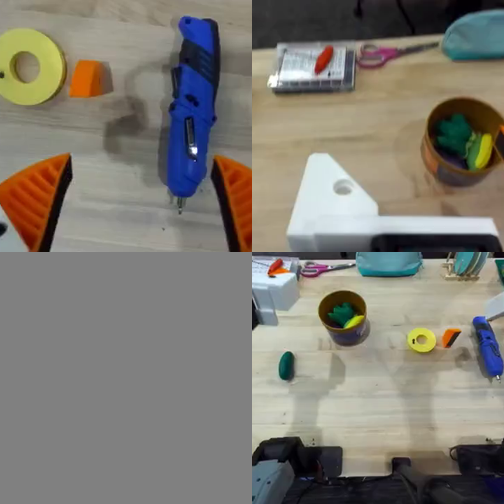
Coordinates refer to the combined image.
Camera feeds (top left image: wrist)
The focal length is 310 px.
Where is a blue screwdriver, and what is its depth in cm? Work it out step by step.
Location: (192, 115)
Edges: (185, 196), (200, 19)
Span in the image = sqrt((200 - 185)**2 + (196 - 19)**2) = 178 px
Physical span ~ 20.1 cm
Depth = focal length * physical span / span in the image = 310 * 20.1 / 178 = 35.0 cm
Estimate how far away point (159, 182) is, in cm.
40.3
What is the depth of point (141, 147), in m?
0.40
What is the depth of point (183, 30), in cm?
34.3
